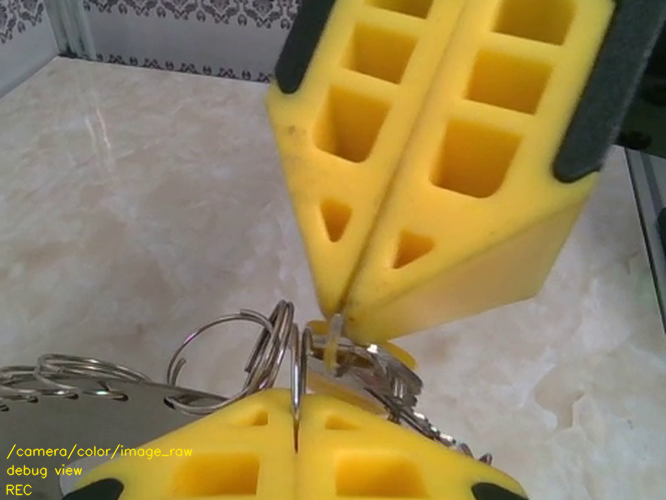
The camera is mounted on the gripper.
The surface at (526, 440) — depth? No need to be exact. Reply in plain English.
I'd estimate 14 inches.
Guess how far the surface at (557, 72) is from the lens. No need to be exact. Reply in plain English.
Roughly 3 inches.
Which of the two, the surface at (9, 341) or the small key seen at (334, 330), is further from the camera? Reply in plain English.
I'd go with the surface at (9, 341).
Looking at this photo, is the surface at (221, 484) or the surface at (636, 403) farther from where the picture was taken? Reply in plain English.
The surface at (636, 403) is the farther one.
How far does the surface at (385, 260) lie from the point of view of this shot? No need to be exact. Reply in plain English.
Roughly 3 inches.
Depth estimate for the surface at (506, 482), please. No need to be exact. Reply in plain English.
That's 3 inches.
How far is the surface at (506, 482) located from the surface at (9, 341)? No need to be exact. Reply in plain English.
The distance is about 16 inches.
